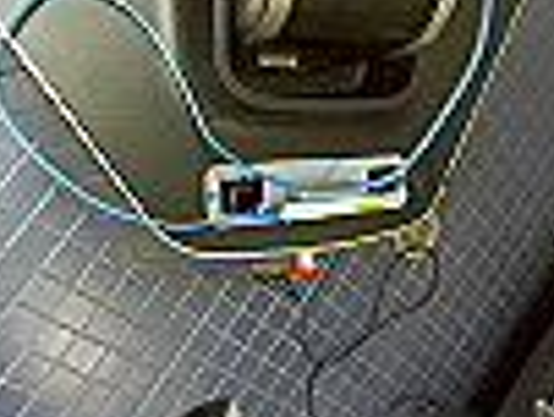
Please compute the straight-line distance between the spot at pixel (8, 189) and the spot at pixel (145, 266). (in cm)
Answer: 20.8 cm
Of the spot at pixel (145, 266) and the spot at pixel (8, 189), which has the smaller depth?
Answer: the spot at pixel (8, 189)
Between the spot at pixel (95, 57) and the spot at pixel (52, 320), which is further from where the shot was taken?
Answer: the spot at pixel (52, 320)
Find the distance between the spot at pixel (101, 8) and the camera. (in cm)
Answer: 36.0 cm
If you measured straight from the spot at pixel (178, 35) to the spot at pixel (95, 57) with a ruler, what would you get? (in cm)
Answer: 6.5 cm
